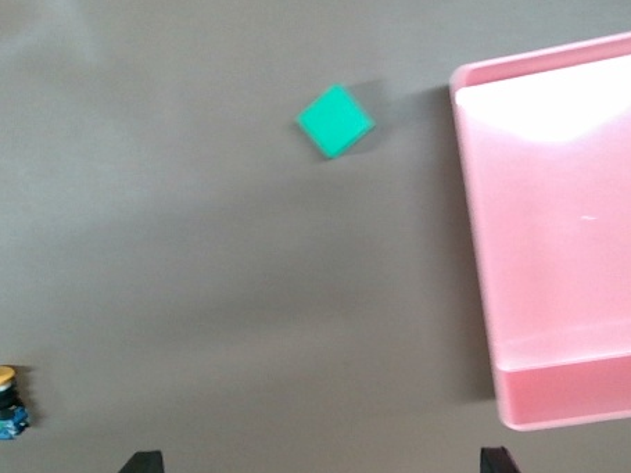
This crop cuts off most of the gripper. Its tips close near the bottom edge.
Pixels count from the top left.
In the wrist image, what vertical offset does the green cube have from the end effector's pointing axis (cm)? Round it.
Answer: up 15 centimetres
